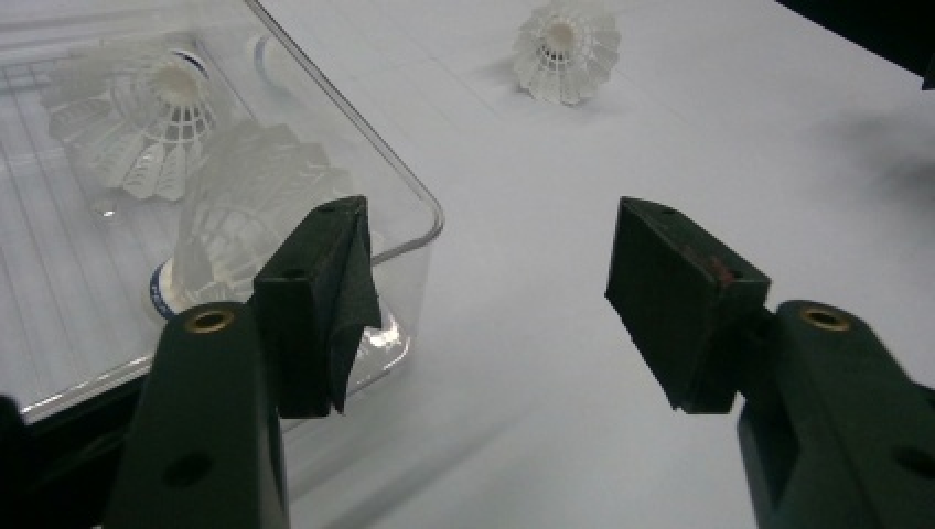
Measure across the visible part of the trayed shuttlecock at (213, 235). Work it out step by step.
Real size ~ 6.9 cm
Endpoints: (152, 298), (303, 144)
Size in pixels = sqrt((303 - 152)**2 + (298 - 144)**2) = 216 px
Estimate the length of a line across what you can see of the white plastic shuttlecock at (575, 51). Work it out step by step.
Real size ~ 6.0 cm
Endpoints: (517, 51), (616, 51)
Size in pixels = 616 - 517 = 99 px
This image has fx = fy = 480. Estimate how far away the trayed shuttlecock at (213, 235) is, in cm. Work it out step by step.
Distance from the camera = focal length * real size / size in pixels = 480 * 6.9 / 216 = 15.3 cm
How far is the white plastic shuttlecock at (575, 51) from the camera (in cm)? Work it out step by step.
Distance from the camera = focal length * real size / size in pixels = 480 * 6.0 / 99 = 29.1 cm
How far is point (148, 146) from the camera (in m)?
0.214
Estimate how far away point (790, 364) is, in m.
0.068
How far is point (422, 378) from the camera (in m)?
0.179
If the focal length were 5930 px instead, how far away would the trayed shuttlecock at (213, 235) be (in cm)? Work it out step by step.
Distance from the camera = focal length * real size / size in pixels = 5930 * 6.9 / 216 = 189.4 cm
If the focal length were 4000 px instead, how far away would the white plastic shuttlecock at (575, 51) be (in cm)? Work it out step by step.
Distance from the camera = focal length * real size / size in pixels = 4000 * 6.0 / 99 = 242.4 cm
